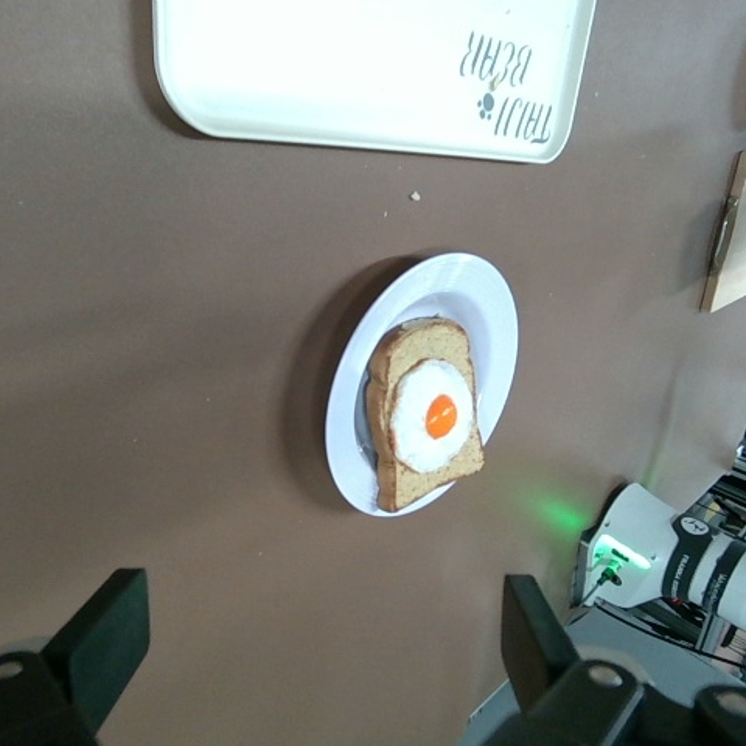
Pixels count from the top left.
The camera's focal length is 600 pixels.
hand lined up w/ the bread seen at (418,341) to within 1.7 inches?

Nope

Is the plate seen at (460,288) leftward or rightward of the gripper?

Right

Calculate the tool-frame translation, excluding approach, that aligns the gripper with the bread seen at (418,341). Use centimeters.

5.2 centimeters right / 6.5 centimeters up

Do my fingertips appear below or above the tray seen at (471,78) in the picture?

Below

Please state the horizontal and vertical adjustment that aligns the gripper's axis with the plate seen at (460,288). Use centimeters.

8.5 centimeters right / 10.6 centimeters up

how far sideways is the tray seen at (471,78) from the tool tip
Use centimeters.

8.9 centimeters right

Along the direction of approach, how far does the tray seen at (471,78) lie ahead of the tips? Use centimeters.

29.9 centimeters

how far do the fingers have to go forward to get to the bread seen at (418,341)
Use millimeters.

308 millimeters

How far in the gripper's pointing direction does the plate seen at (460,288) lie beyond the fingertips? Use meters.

0.313 meters

